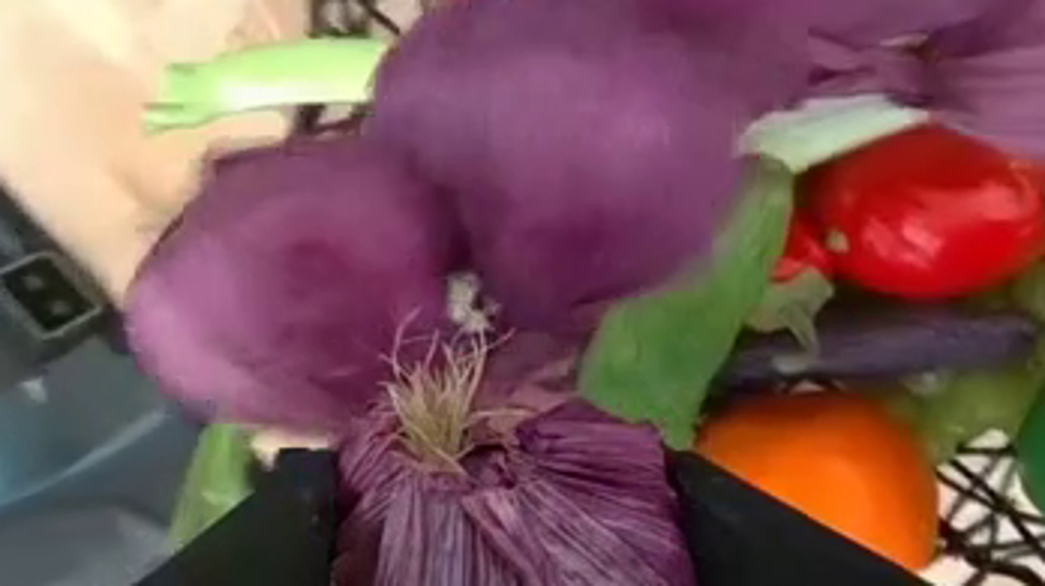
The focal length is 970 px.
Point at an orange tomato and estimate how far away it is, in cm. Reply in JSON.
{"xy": [821, 449], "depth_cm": 27.9}
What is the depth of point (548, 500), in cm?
9.4
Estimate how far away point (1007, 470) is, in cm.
34.1
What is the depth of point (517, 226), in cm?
11.5
